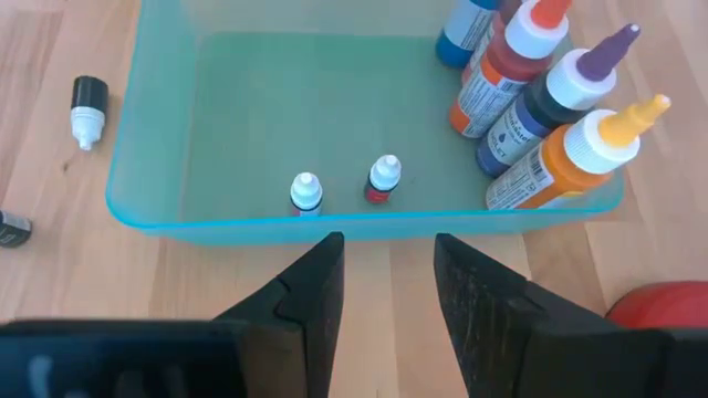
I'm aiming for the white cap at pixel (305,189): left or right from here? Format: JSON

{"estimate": "left"}

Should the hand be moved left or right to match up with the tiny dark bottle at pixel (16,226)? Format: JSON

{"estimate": "left"}

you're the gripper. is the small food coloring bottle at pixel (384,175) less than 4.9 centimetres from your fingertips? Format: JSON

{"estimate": false}

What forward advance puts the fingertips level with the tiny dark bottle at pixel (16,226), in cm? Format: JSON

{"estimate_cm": 8.3}

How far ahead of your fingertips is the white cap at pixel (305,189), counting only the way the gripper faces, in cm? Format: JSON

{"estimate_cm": 8.7}

